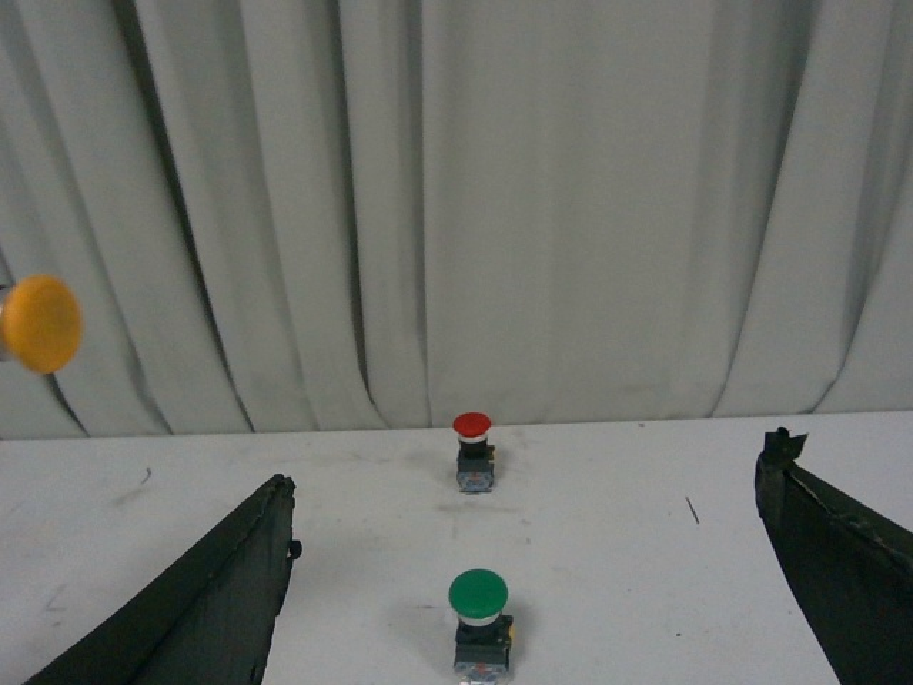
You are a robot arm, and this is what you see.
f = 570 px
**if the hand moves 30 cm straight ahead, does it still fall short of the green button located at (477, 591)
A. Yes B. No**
B.

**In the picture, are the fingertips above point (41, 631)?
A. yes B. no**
A.

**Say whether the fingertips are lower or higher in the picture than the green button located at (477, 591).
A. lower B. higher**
B.

